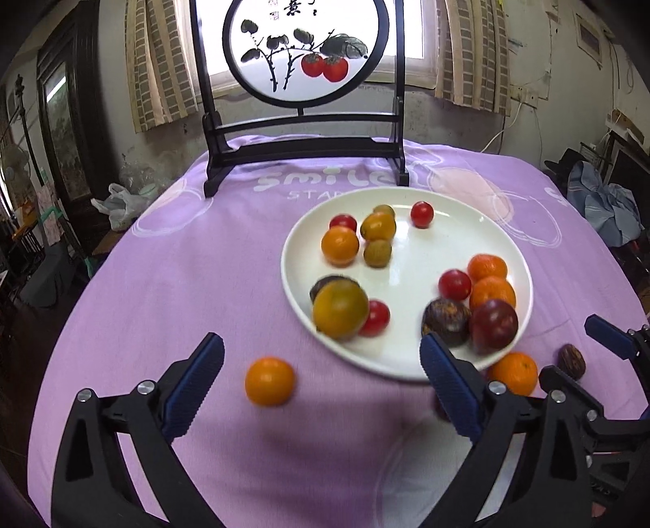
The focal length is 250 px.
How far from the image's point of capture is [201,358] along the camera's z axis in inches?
3.52

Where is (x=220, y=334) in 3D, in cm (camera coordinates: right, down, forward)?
(-9.2, 6.1, 20.8)

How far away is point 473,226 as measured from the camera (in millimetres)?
269

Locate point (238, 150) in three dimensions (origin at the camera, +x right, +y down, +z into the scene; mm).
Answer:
(-160, -225, 425)

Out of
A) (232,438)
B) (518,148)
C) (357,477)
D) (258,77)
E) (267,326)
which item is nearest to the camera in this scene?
(357,477)

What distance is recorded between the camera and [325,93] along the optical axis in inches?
13.00

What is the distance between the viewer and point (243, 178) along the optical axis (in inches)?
17.30

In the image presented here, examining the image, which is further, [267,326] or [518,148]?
[518,148]

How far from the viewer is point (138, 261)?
276mm

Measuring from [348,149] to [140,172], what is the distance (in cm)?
127.9

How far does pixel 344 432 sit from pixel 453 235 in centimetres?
25.0

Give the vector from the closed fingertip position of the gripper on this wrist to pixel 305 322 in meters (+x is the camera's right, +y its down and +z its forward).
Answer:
(-0.012, 0.005, 0.048)

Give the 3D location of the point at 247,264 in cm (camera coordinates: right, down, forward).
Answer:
(-8.1, -0.3, 26.8)

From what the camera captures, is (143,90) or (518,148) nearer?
(143,90)

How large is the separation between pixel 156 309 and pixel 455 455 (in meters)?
0.308

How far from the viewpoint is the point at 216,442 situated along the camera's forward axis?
0.141 meters

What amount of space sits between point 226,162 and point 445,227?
1.336 feet

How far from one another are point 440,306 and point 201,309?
219 mm

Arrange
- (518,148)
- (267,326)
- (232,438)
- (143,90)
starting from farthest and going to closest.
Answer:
(518,148) → (143,90) → (267,326) → (232,438)

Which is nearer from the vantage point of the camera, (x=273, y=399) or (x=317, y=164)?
(x=273, y=399)

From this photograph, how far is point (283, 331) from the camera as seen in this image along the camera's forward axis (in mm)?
210

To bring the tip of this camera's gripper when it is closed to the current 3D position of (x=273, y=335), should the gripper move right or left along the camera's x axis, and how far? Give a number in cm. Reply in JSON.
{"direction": "left", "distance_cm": 4.1}

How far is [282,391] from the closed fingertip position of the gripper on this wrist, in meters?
0.062

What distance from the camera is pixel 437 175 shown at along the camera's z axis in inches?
15.49

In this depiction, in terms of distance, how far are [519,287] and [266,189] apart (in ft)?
1.222

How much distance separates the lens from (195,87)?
0.761m

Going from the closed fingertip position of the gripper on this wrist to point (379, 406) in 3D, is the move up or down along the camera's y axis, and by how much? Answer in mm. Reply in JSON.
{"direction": "down", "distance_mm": 67}
